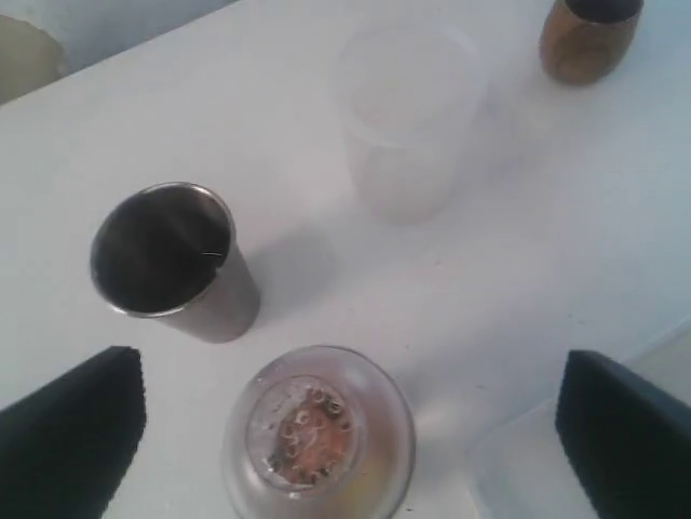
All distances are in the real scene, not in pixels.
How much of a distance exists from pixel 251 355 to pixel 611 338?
0.273 metres

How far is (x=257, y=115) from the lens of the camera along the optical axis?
529mm

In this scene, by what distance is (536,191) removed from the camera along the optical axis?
1.503 feet

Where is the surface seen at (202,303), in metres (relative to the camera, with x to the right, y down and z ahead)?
(-0.085, 0.041, 0.322)

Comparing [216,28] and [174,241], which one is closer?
[174,241]

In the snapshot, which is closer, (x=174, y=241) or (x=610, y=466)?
(x=610, y=466)

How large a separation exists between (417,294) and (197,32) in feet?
1.255

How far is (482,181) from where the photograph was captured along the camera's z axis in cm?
46.9

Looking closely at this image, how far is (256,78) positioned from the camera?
21.65 inches

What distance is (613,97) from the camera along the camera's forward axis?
0.493m

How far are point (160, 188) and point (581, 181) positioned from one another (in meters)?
0.342

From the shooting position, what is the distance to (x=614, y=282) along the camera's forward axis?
41.6 centimetres

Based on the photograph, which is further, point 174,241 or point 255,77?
point 255,77

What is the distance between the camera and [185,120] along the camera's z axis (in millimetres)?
535

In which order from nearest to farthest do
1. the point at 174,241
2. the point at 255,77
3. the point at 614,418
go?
the point at 614,418
the point at 174,241
the point at 255,77

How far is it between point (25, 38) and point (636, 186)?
59.9cm

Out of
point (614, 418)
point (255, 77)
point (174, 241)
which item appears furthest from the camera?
point (255, 77)

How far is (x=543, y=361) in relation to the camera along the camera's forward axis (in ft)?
1.296

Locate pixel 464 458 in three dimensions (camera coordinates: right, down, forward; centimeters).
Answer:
(8.4, 15.4, 37.1)

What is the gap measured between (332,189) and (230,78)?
0.583 ft

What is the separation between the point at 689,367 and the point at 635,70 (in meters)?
0.277

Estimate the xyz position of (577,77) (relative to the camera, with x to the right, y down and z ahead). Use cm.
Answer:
(21.6, -14.7, 49.8)

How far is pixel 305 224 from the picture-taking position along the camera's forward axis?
18.42 inches
